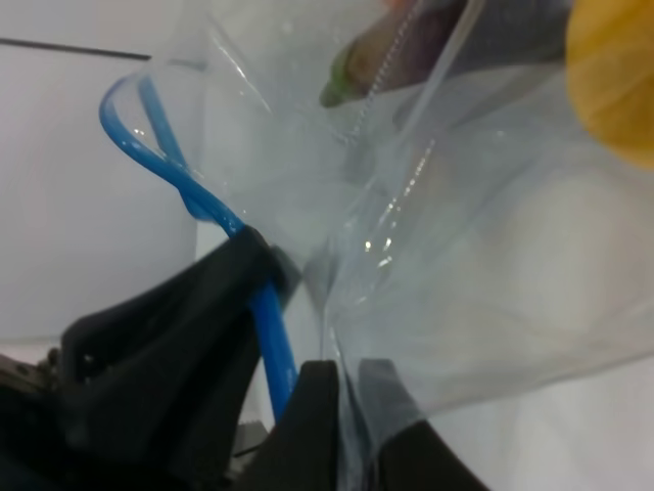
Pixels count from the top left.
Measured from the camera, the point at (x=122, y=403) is 0.100 m away.
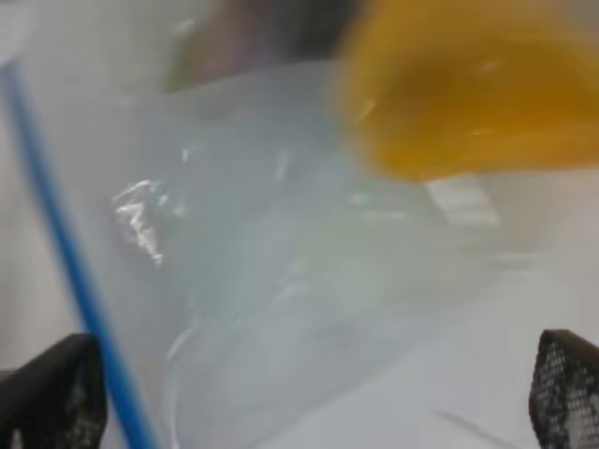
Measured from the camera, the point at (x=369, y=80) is 0.279 m away.
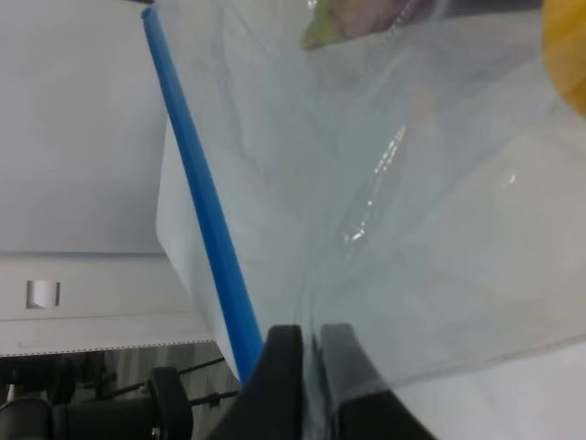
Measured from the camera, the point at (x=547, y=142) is 0.248 m away.
